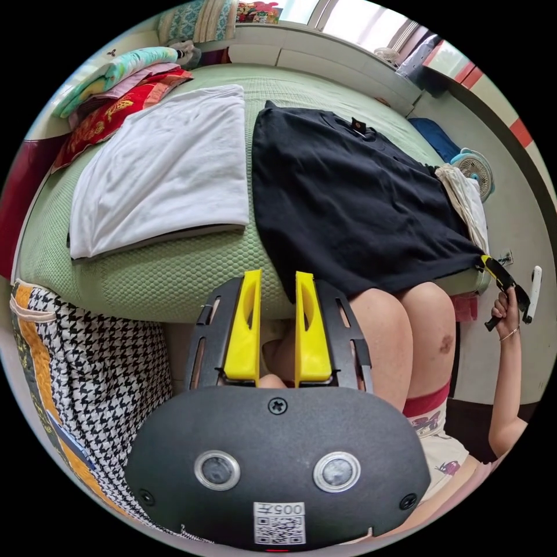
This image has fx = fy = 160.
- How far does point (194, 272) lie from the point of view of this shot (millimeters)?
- 190 mm
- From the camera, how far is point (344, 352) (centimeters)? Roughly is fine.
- 7 cm
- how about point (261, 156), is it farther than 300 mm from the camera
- no
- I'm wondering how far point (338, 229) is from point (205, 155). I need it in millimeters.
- 228 mm
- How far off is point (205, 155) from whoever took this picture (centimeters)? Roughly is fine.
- 18 cm
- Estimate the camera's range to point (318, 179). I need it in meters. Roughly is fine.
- 0.24 m
